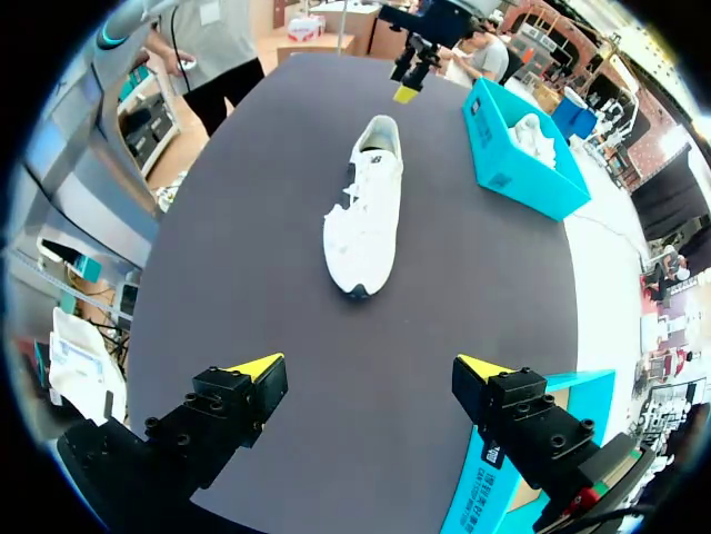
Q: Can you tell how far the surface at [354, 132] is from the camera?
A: approx. 45.3 cm
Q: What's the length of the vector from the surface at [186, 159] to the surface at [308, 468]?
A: approx. 198.3 cm
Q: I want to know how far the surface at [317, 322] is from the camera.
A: approx. 32.7 cm
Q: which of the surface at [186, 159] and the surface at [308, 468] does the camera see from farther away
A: the surface at [186, 159]
